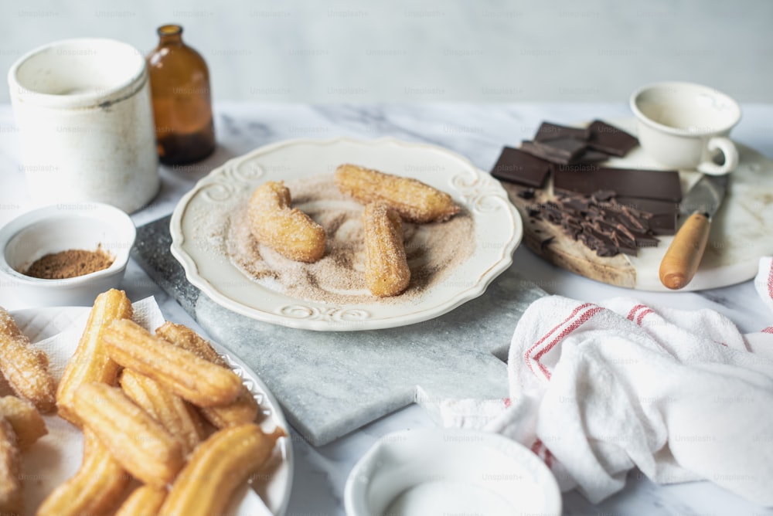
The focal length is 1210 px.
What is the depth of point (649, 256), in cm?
95.8
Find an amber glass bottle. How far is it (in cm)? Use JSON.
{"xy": [179, 99], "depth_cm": 106.4}
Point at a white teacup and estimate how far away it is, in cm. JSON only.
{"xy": [686, 126], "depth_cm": 109.6}
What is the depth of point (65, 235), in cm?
94.0
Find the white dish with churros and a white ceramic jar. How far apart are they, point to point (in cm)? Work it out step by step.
White dish with churros: at (331, 206), depth ≈ 100.3 cm
White ceramic jar: at (85, 123), depth ≈ 96.7 cm
Offset across the image ≈ 20.6 cm
Depth offset = 100.3 - 96.7 = 3.6 cm
Straight-line distance = √(offset across the image² + depth offset²) = √(20.6² + 3.6²) = 20.9 cm
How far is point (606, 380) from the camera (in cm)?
79.7
